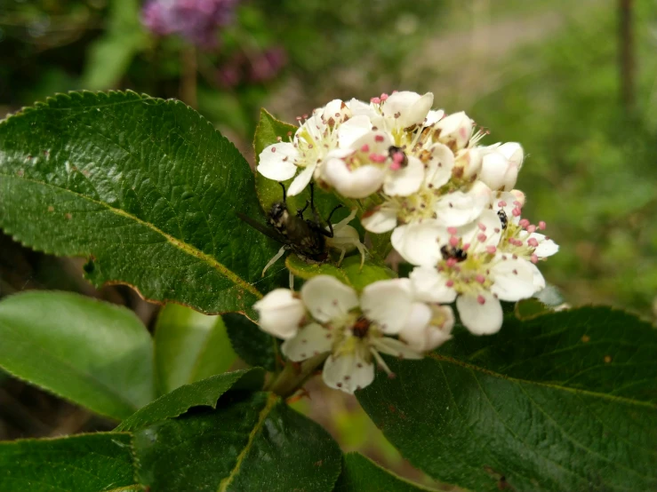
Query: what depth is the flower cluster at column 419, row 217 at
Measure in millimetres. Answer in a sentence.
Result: In camera coordinates, the flower cluster at column 419, row 217 has a depth of 77mm.
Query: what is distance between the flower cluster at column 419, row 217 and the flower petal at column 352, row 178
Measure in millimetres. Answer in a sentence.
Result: The vector from the flower cluster at column 419, row 217 to the flower petal at column 352, row 178 has a length of 9mm.
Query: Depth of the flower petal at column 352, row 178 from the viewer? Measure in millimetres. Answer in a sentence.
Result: From the lens, the flower petal at column 352, row 178 is about 73mm away.
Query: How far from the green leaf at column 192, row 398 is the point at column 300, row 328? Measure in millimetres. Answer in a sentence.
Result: From the point at column 300, row 328 to the green leaf at column 192, row 398 it is 14mm.
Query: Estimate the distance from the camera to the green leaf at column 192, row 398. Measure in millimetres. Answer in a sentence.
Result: The image puts the green leaf at column 192, row 398 at a depth of 75mm.
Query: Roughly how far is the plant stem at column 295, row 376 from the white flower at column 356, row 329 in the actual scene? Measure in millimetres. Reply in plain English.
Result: Straight-line distance, the plant stem at column 295, row 376 to the white flower at column 356, row 329: 18mm.
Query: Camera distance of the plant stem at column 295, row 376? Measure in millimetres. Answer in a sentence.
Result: From where the picture was taken, the plant stem at column 295, row 376 is about 87mm away.
